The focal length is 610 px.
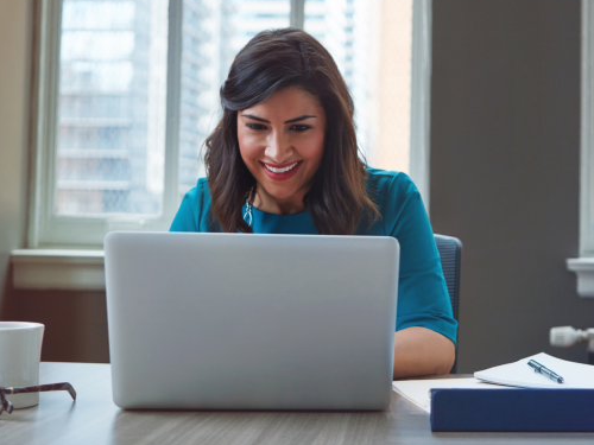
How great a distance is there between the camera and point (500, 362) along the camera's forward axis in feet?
6.53

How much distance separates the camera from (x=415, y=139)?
2.22m

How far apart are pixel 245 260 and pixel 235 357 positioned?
0.11m

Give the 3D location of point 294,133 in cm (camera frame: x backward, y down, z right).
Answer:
(-132, -19, -1)

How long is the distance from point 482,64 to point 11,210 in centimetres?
169

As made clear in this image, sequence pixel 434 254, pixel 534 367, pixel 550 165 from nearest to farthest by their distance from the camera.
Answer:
pixel 534 367 < pixel 434 254 < pixel 550 165

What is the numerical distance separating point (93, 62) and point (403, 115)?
46.4 inches

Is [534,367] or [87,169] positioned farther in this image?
[87,169]

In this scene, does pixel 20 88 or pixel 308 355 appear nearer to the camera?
pixel 308 355

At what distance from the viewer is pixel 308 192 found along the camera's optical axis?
1434 millimetres

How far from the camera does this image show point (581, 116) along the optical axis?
78.8 inches

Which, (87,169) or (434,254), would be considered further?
(87,169)

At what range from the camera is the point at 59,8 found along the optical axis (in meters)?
2.30

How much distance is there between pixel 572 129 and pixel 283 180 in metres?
1.14

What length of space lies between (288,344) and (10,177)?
181cm

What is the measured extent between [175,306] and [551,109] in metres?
1.71

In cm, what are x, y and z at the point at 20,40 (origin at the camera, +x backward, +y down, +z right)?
(-217, -64, -98)

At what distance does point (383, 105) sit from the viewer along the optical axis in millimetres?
2258

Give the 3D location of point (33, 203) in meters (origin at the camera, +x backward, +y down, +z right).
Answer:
(-2.26, -0.07, -0.97)

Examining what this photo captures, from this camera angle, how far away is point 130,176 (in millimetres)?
2317

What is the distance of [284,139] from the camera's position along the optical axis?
4.28 ft

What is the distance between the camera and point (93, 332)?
6.99 feet

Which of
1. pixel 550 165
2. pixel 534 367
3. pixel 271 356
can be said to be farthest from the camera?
pixel 550 165
